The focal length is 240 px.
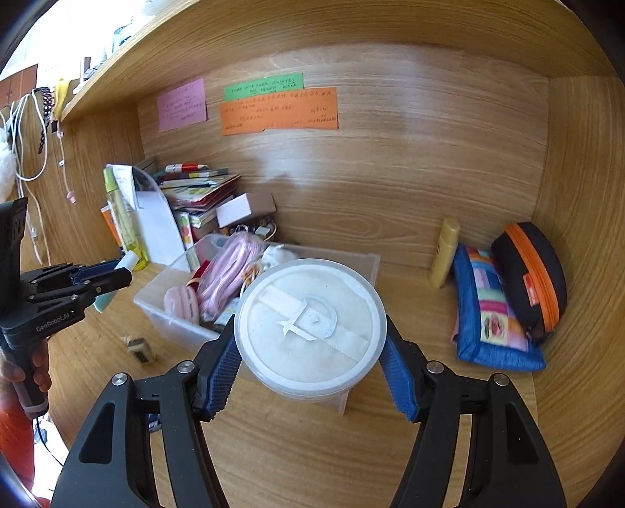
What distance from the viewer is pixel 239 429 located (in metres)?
0.184

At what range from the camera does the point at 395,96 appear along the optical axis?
25.2 centimetres

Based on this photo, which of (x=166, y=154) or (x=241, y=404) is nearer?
(x=241, y=404)

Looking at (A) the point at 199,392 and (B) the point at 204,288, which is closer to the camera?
(A) the point at 199,392

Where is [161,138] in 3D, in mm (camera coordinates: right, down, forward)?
(-325, -268, 414)

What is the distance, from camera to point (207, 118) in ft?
1.184

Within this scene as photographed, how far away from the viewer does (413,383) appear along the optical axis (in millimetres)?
68

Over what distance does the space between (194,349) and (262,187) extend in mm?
285

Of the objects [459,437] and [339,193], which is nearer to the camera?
[459,437]

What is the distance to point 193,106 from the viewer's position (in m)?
0.351

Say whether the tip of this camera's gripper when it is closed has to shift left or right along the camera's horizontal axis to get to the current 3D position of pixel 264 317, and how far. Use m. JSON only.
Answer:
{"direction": "left", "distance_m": 0.019}

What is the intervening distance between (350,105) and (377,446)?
1.307 feet

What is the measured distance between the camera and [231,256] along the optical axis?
277 millimetres

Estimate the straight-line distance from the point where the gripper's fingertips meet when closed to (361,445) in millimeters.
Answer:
143

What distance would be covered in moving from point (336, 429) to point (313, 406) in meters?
0.034

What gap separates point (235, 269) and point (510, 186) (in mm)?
392

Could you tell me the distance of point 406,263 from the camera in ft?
1.251

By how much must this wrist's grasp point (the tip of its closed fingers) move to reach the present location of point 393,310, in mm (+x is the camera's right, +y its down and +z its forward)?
(112, 32, 176)

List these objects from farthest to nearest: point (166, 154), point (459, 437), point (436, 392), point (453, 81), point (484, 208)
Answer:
point (166, 154)
point (484, 208)
point (453, 81)
point (459, 437)
point (436, 392)

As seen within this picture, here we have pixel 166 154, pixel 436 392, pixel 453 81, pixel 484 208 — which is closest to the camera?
pixel 436 392

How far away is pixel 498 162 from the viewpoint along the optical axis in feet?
0.781

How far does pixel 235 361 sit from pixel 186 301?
0.190 meters

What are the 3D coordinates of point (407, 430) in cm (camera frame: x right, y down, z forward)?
(9.3, 16.1, 17.1)

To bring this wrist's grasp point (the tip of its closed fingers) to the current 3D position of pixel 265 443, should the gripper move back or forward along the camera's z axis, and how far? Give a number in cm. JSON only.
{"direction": "forward", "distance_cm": 4.3}

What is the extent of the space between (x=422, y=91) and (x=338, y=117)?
12.6cm

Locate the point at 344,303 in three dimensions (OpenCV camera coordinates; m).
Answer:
(0.016, 0.019, 0.103)

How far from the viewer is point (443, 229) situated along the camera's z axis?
29.4 cm
